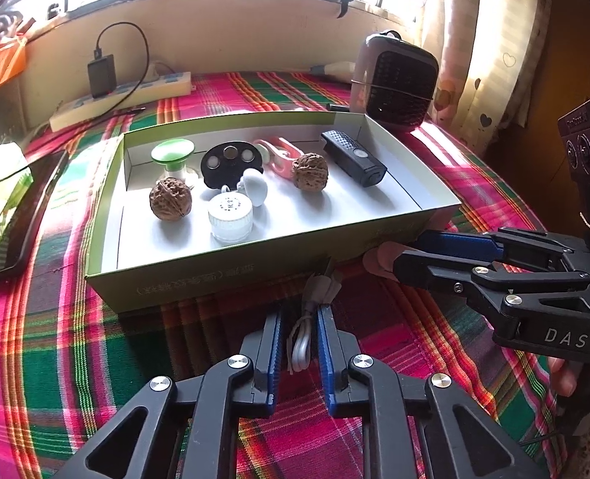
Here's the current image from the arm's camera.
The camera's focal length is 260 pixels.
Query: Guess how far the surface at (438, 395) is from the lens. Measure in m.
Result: Approximately 0.056 meters.
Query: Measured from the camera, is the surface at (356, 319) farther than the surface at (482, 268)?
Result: yes
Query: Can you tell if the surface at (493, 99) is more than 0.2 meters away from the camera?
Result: yes
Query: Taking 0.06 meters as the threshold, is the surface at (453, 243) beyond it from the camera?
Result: yes
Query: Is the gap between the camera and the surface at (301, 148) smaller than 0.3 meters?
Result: yes
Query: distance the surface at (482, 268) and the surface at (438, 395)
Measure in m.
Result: Around 0.064 meters.
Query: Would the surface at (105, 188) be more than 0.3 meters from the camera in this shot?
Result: no
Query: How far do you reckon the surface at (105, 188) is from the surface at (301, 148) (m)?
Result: About 0.176 meters apart.
